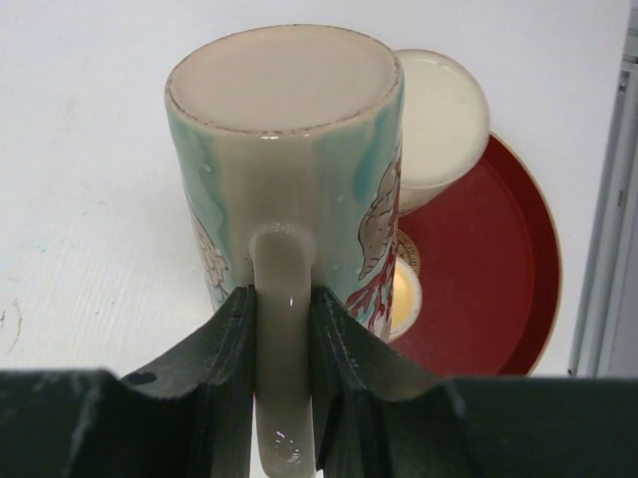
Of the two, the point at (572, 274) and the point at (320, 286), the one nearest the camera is the point at (320, 286).
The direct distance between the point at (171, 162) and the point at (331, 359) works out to 354 mm.
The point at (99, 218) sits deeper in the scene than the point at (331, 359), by 298 mm.
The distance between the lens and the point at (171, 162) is 397 mm.
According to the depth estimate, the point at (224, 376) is 73 mm from the camera.
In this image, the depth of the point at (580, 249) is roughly 414 mm.
